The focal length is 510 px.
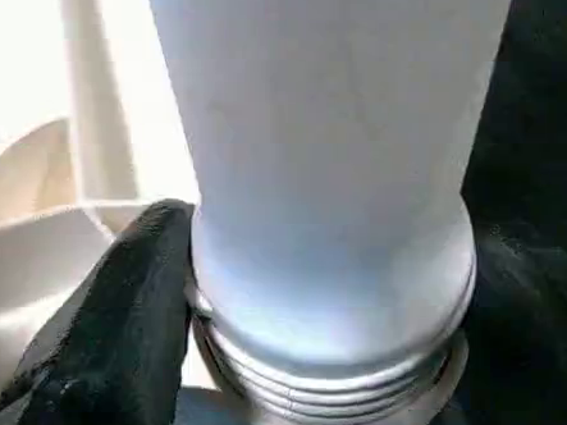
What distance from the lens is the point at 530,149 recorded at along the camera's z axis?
180 mm

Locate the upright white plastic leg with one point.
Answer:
[325, 109]

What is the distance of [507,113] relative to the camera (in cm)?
19.2

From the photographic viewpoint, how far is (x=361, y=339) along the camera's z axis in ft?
0.252

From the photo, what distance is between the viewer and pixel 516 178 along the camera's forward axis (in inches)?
6.75

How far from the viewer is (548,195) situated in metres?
0.166
